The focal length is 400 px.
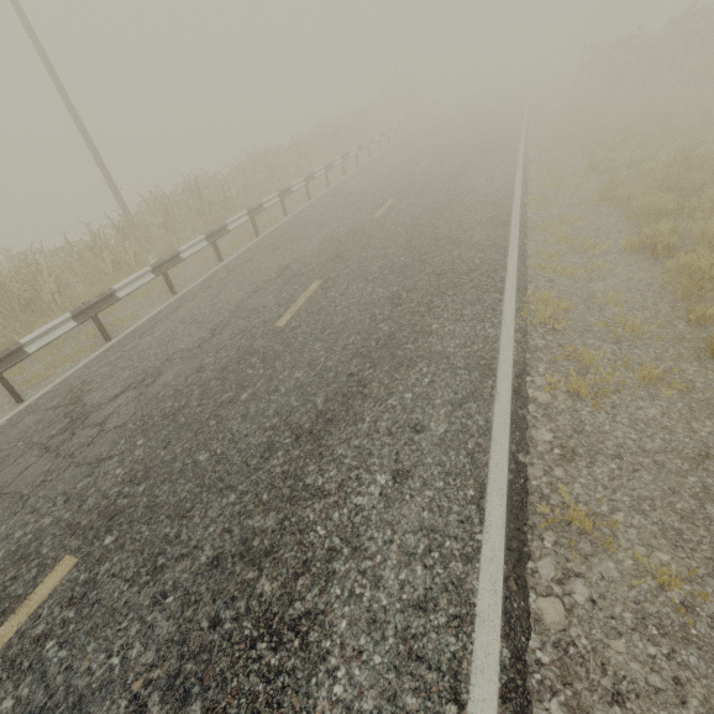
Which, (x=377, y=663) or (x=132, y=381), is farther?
(x=132, y=381)

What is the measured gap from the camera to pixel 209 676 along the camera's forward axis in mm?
2755

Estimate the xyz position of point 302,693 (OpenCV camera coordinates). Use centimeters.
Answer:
(-36, 219, 262)

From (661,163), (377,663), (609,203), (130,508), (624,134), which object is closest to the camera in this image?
(377,663)

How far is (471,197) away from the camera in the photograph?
36.6ft

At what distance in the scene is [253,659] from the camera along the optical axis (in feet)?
9.21

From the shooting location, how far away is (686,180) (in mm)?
8760

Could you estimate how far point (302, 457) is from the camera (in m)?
4.23

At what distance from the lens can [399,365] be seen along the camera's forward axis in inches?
209

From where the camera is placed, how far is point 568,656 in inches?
107

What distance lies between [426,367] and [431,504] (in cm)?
200

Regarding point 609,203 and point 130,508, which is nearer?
point 130,508

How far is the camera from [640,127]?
13389mm

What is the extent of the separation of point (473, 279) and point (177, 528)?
19.1ft

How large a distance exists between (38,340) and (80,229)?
70.5ft

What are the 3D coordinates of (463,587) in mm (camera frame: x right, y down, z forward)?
(794, 1720, 3028)

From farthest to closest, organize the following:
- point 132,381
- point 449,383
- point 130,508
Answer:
point 132,381
point 449,383
point 130,508

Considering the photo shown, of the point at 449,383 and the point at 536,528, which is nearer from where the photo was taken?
the point at 536,528

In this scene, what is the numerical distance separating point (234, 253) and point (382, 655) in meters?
10.8

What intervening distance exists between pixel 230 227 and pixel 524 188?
333 inches

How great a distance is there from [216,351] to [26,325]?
17.3ft

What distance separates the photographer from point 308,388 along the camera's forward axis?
5175 millimetres
